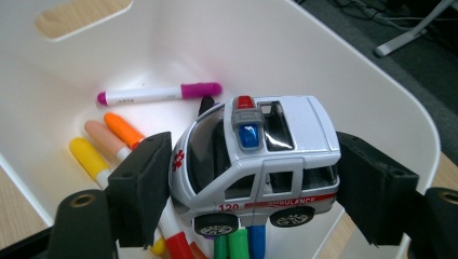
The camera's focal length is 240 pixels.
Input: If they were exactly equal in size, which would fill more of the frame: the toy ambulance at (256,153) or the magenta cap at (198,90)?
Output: the toy ambulance
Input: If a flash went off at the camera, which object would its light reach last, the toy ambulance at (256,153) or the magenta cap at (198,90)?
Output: the magenta cap
